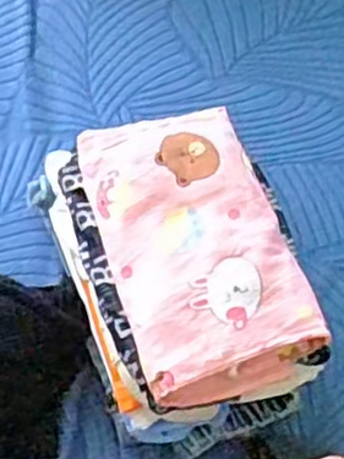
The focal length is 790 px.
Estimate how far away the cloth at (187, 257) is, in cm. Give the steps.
Edge pixels: (158, 118), (248, 394)
Real size ≈ 22.2 cm
Size in the image = √((248 − 158)² + (394 − 118)²) = 290 px
Distance = focal length × real size / size in the image = 790 × 22.2 / 290 = 60.5 cm
